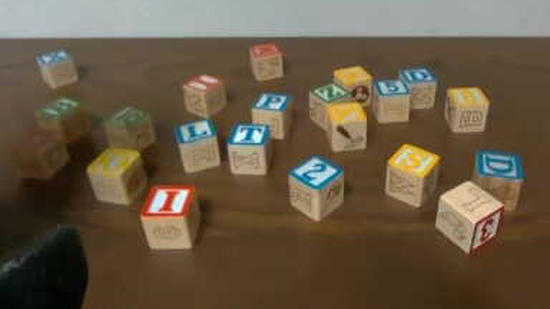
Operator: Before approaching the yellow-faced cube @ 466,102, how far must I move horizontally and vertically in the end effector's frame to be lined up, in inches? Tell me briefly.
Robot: Go 5.2 inches right and 4.1 inches down.
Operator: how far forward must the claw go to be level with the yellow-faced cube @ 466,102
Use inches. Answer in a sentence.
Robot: The forward offset of the yellow-faced cube @ 466,102 from the gripper's fingertips along the tool axis is 12.2 inches.
